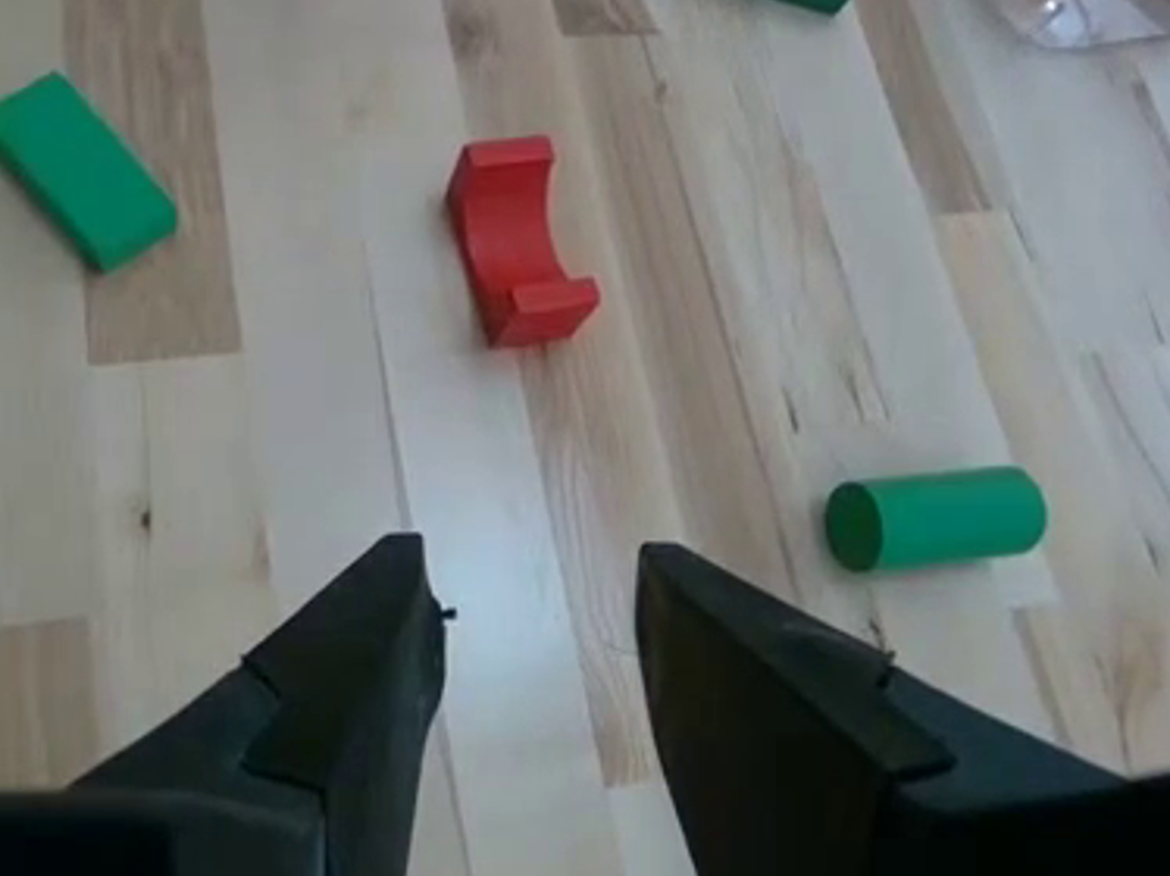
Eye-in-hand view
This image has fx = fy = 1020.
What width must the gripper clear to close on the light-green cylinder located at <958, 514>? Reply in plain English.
About 2.7 centimeters.

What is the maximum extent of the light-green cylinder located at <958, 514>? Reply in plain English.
close to 6.8 centimeters

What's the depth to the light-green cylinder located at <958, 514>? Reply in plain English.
31.4 centimeters.

